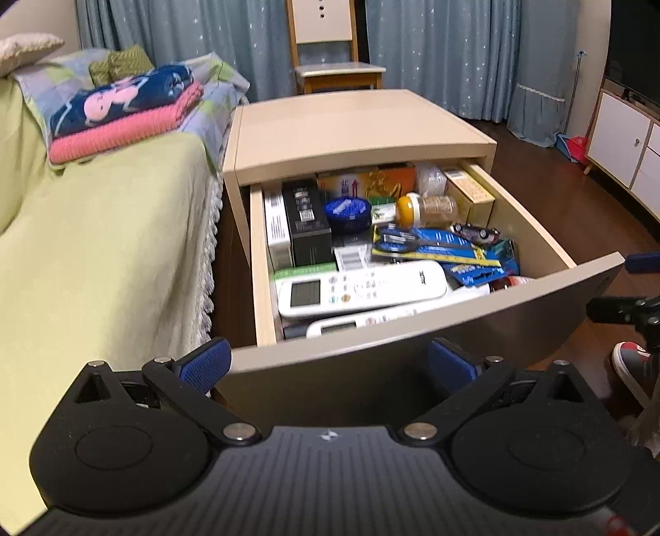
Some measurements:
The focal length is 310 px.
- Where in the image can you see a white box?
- 276,229
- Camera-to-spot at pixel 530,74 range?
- Estimated at 55.1 inches.
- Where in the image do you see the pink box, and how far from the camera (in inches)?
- I don't see the pink box anywhere in the frame.
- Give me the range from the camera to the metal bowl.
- This image doesn't seem to have a metal bowl in it.
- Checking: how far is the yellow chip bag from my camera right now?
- I can't see the yellow chip bag here.
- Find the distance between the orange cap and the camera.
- 15.3 inches or so.
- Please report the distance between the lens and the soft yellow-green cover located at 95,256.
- 13.9 inches from the camera.
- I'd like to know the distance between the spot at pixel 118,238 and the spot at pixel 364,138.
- Close to 15.5 inches.
